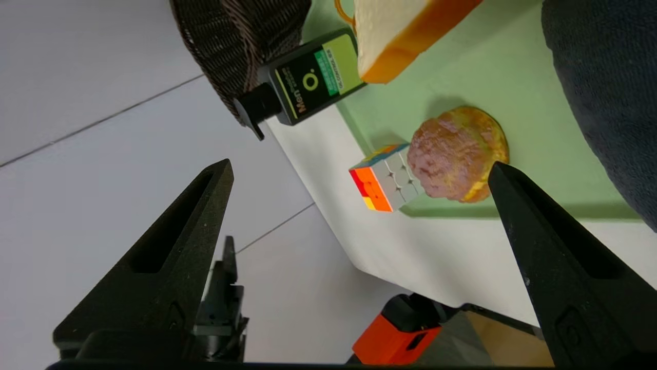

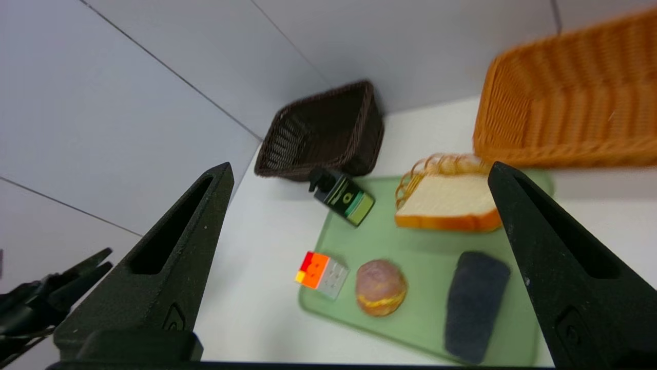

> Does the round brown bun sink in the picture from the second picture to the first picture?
No.
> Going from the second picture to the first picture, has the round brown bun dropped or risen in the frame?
Risen.
